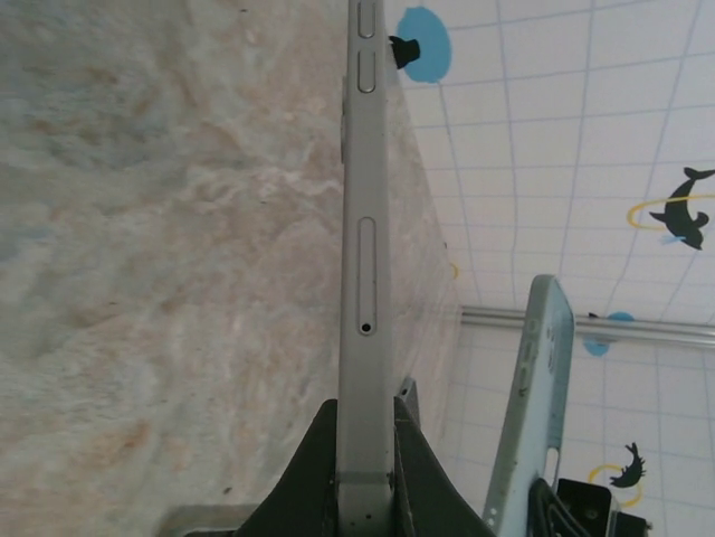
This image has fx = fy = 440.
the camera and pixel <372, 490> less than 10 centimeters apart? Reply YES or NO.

YES.

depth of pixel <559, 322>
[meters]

Looks like 0.247 meters.

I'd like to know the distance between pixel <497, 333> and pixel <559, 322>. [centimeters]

approx 74.0 centimeters

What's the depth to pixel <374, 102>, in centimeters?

Close to 8.6 centimeters.

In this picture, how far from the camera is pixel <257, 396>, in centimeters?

About 27.3 centimeters from the camera.

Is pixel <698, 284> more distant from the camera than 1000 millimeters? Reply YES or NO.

NO.

